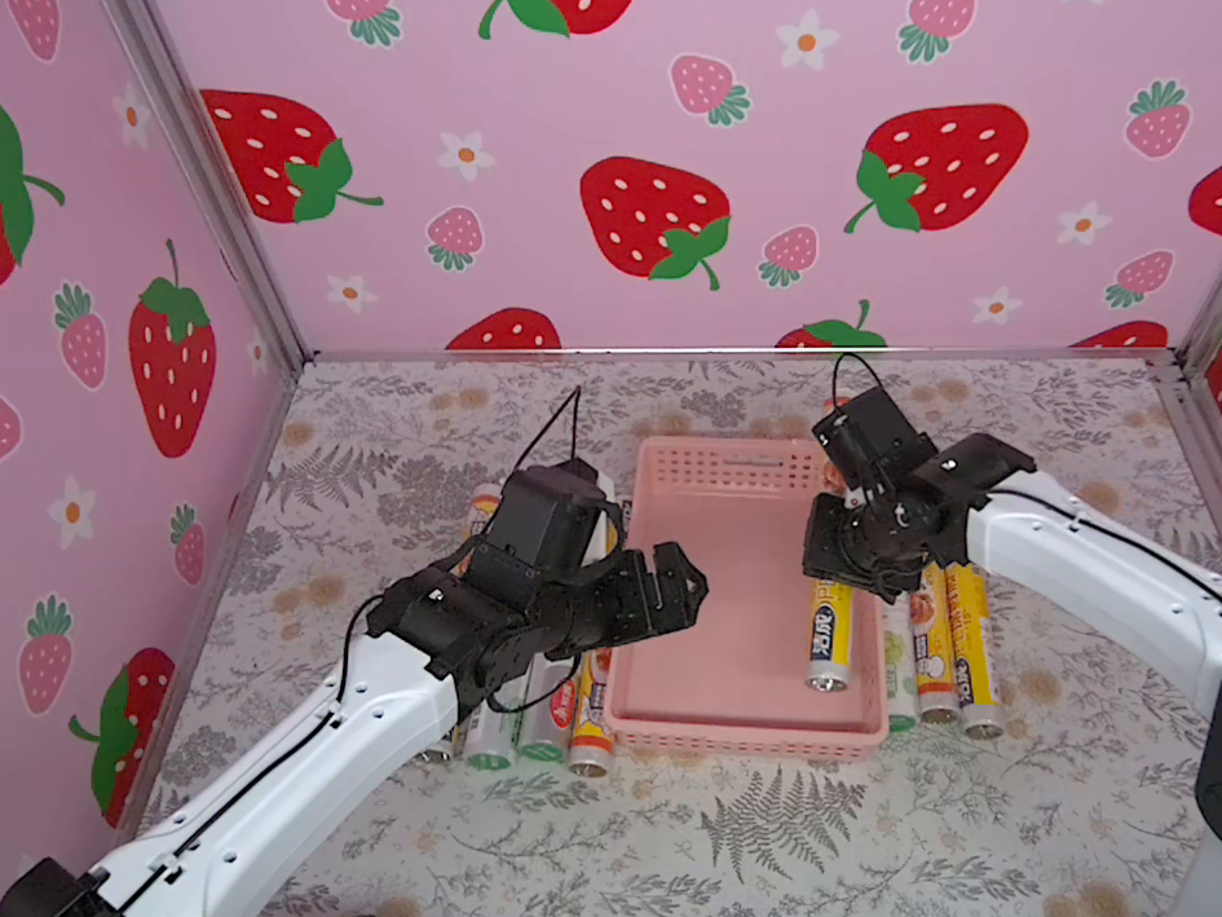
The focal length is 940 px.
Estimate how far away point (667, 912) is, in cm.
81.6
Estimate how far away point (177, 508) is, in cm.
100.3
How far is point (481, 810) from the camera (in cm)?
87.3
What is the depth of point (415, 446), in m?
1.144
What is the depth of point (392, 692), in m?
0.510
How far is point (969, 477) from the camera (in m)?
0.624
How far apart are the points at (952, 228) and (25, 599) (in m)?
1.004
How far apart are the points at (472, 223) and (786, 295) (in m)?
0.396
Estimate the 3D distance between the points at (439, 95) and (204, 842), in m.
0.787
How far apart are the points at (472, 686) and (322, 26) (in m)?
0.711
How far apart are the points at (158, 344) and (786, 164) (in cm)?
69.6
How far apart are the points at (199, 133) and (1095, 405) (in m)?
1.078
